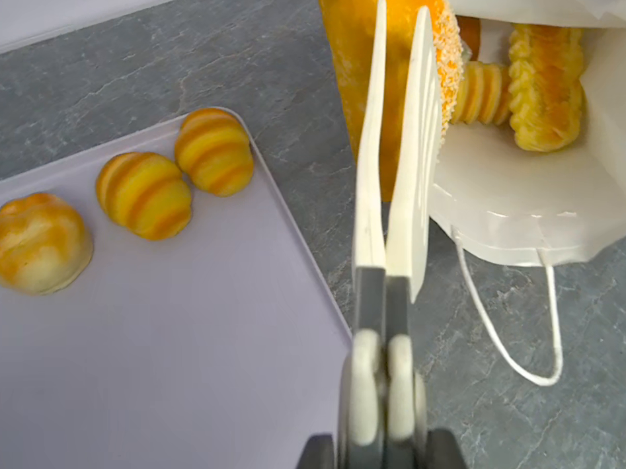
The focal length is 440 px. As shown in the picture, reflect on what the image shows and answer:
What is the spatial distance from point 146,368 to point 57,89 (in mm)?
324

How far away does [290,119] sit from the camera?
0.488 meters

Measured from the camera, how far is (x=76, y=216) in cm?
40.4

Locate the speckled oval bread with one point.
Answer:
(367, 24)

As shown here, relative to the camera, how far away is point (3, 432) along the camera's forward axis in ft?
1.187

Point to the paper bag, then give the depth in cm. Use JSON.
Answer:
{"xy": [551, 202], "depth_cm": 32.6}

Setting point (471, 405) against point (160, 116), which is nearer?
point (471, 405)

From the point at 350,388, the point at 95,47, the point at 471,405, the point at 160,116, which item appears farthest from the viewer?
the point at 95,47

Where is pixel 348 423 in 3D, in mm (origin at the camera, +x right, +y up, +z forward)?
(7, -31, 81)

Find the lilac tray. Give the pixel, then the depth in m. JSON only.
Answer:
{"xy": [139, 401], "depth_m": 0.365}

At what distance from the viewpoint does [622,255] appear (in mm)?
394

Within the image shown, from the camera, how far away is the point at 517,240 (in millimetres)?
296

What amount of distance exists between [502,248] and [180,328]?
10.31 inches

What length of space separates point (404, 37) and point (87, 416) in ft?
1.138

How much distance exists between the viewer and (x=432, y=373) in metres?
0.360

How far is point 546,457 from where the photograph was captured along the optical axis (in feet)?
1.072

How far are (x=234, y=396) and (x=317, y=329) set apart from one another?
0.078 m

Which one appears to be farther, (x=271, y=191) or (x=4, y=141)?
(x=4, y=141)

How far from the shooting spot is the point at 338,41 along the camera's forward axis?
0.164 metres

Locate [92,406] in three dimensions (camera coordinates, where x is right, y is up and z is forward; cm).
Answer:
(-16.1, -11.9, 36.6)
